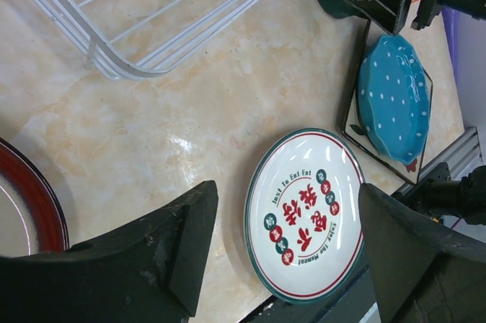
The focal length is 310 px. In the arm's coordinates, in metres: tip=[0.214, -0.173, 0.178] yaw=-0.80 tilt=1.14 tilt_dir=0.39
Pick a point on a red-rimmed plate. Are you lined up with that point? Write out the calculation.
Red-rimmed plate: at (302, 226)
Where the gripper would land if lowered vertically: (166, 191)
Offset right in the picture ≈ 0.163 m
Offset up in the picture ≈ -0.040 m
Picture right, in the arm's axes = (cos(yaw), sin(yaw)) = (cos(-0.80), sin(-0.80)) = (0.697, -0.717)
Picture up, in the arm's axes = (-sin(yaw), cos(yaw)) = (0.717, 0.697)
Move = offset right × picture right + offset up × picture up = 0.163 × (0.697, -0.717) + (-0.040) × (0.717, 0.697) = (0.085, -0.145) m
New position = tip + move = (0.214, -0.173) + (0.085, -0.145) = (0.299, -0.318) m
Distance to move = √(0.085² + (-0.145)²) = 0.168 m
Lined up (within 0.02 m)? 0.168 ≥ 0.02, so no
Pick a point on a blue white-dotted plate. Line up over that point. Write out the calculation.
Blue white-dotted plate: at (391, 86)
Where the gripper would land if lowered vertically: (166, 191)
Offset right in the picture ≈ 0.318 m
Offset up in the picture ≈ 0.161 m
Picture right, in the arm's axes = (cos(yaw), sin(yaw)) = (cos(-0.80), sin(-0.80)) = (0.697, -0.717)
Picture up, in the arm's axes = (-sin(yaw), cos(yaw)) = (0.717, 0.697)
Move = offset right × picture right + offset up × picture up = 0.318 × (0.697, -0.717) + 0.161 × (0.717, 0.697) = (0.337, -0.116) m
New position = tip + move = (0.214, -0.173) + (0.337, -0.116) = (0.551, -0.289) m
Distance to move = √(0.337² + (-0.116)²) = 0.356 m
Lined up to begin with (within 0.02 m)? 0.356 ≥ 0.02, so no
